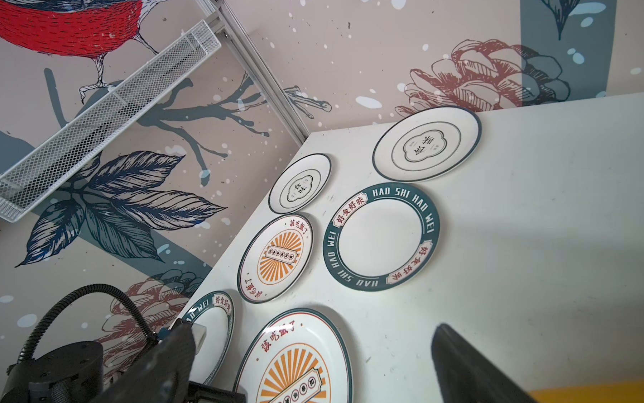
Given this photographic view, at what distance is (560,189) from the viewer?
0.29 metres

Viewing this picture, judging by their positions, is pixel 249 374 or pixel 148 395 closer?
pixel 148 395

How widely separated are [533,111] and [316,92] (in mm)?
444

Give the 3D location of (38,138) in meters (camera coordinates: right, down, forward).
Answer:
(-0.507, -0.105, 0.408)

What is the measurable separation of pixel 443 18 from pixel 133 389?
0.51 meters

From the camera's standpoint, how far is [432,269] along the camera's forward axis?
0.31m

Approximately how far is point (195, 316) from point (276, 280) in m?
0.20

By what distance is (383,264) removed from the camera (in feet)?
1.14

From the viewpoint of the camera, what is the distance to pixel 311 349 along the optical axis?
0.33m

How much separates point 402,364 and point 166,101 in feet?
2.11

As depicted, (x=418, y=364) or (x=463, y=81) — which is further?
(x=463, y=81)

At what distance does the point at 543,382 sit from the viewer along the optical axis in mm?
209

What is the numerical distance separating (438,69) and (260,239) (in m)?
0.46

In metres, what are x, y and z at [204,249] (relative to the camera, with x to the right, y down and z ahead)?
(-0.315, 0.119, 0.631)

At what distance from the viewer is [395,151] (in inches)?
18.84

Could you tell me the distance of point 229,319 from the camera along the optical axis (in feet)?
1.40

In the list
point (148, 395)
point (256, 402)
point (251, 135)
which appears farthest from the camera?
point (251, 135)

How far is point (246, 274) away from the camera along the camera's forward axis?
1.586ft

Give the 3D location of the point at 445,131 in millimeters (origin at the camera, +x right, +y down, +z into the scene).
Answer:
(220, -118, 439)

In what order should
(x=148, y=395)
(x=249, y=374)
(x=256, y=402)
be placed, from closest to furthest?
(x=148, y=395) < (x=256, y=402) < (x=249, y=374)

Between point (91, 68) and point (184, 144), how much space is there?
20.2 centimetres

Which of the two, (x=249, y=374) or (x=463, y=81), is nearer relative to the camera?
(x=249, y=374)

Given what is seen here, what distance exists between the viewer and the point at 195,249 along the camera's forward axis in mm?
617
